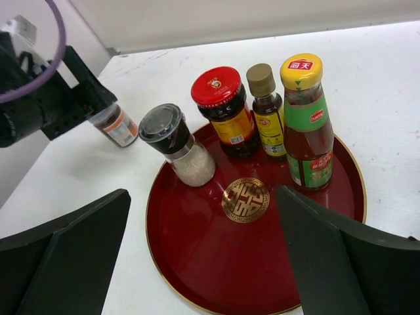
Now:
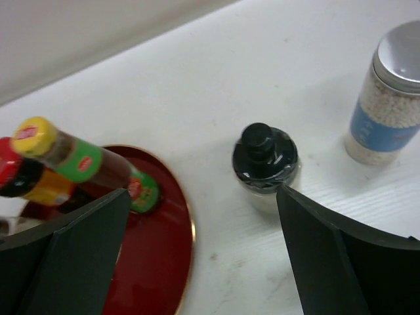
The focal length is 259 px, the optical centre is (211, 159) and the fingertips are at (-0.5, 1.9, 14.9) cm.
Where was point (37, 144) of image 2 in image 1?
[306, 79]
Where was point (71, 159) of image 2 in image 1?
[315, 104]
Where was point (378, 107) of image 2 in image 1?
out of view
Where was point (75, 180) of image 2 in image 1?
[296, 127]
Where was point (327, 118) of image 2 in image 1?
out of view
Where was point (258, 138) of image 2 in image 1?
out of view
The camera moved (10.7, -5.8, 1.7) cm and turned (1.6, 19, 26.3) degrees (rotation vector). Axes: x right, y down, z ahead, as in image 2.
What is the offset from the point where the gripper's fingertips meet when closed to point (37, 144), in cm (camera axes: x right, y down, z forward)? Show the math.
Match in image 1: (306, 79)
Lens distortion: small
Corrected for the turn = (306, 79) rotated by (-1.6, -19, -26.3) degrees = (178, 76)
Shift in x = 178 - 37 = 141 px
Pixels from centre = 178 - 211 = -33 px
Depth = (focal length * move right - pixels from centre * move ahead) / shift = (259 * 10.7 - (-33) * 1.7) / 141 = (2771.3 - (-56.1)) / 141 = 2827.4 / 141 = 20.1 cm
Right of the camera: about -13.7 cm
Down from the camera: about -1.2 cm
From the fingertips = (right, down, depth) - fingertips = (-13.7, -1.2, 20.1) - (-0.5, 1.9, 14.9) = (-13.2, -3.1, 5.2) cm
Is that point where the fingertips would close? no
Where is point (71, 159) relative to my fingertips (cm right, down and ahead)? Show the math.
Match in image 1: (315, 104)
Lens distortion: small
Corrected for the turn = (315, 104) rotated by (-1.6, -19, -26.3) degrees = (196, 95)
Shift in x = 196 - 71 = 125 px
Pixels from centre = 196 - 211 = -15 px
Depth = (focal length * move right - pixels from centre * move ahead) / shift = (259 * 10.7 - (-15) * 1.7) / 125 = (2771.3 - (-25.5)) / 125 = 2796.8 / 125 = 22.4 cm
Right of the camera = (x - centre x) * depth / focal length = (71 - 211) * 22.4 / 259 = -12.1 cm
Down from the camera = (y - centre y) * depth / focal length = (159 - 159) * 22.4 / 259 = 0.0 cm
From the fingertips = (right, down, depth) - fingertips = (-12.1, 0.0, 22.4) - (-0.5, 1.9, 14.9) = (-11.6, -1.9, 7.5) cm
Is that point where the fingertips would close? no
